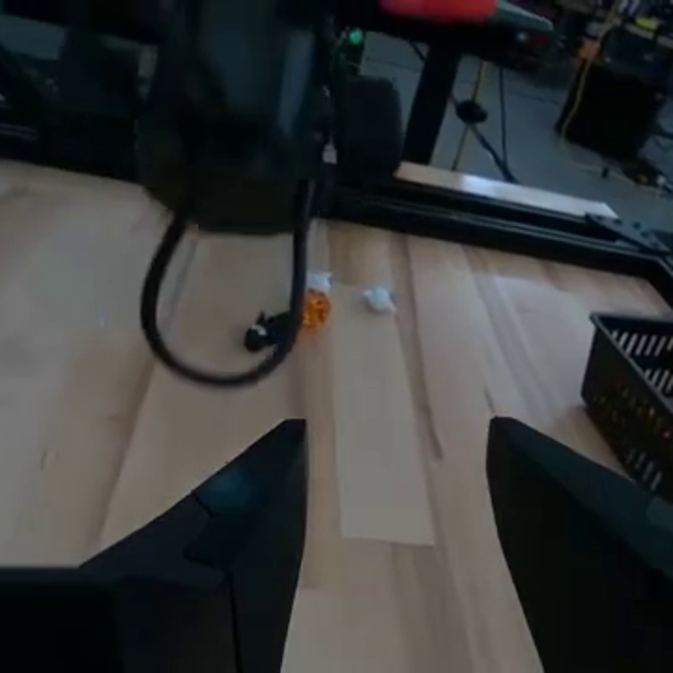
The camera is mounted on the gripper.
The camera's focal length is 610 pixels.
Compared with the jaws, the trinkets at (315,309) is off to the left.
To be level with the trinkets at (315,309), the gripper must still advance 25.6 cm.
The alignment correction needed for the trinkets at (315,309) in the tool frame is 2.7 cm to the left and 5.8 cm down.
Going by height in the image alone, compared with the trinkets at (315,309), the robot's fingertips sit lower.
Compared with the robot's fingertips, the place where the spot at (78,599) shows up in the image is lower.
